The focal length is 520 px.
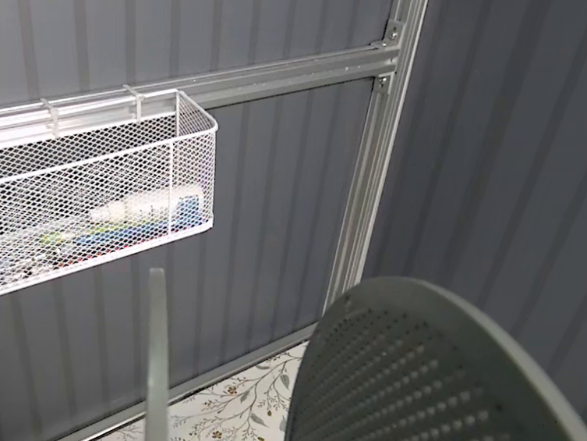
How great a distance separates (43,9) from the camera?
48.9 centimetres

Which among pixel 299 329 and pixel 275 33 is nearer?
pixel 275 33

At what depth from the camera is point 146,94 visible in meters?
0.573

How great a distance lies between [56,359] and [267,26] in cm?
49.0

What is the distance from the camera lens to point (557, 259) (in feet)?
2.523

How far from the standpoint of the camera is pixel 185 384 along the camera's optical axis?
847mm

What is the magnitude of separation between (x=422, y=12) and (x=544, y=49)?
6.65 inches

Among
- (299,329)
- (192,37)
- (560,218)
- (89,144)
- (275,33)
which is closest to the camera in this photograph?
(89,144)

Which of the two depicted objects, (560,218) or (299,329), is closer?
(560,218)

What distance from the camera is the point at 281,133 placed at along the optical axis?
785 millimetres

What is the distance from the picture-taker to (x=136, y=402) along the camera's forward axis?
0.806m

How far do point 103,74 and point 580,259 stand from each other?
60.5 cm

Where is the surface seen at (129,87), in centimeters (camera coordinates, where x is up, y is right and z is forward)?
(13.9, -18.5, 58.0)

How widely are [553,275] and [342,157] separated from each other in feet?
1.051

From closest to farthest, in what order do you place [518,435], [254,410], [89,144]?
1. [518,435]
2. [89,144]
3. [254,410]

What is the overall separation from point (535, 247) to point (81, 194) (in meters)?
0.595

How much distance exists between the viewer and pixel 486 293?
84.8 centimetres

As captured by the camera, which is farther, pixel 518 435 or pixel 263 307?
pixel 263 307

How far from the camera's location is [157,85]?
603mm

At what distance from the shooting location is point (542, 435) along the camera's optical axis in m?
0.096

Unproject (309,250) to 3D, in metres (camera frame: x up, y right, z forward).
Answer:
(-0.052, 0.017, 0.945)

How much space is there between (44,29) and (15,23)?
29mm

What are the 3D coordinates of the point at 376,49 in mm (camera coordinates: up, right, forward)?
(216, 100, 821)
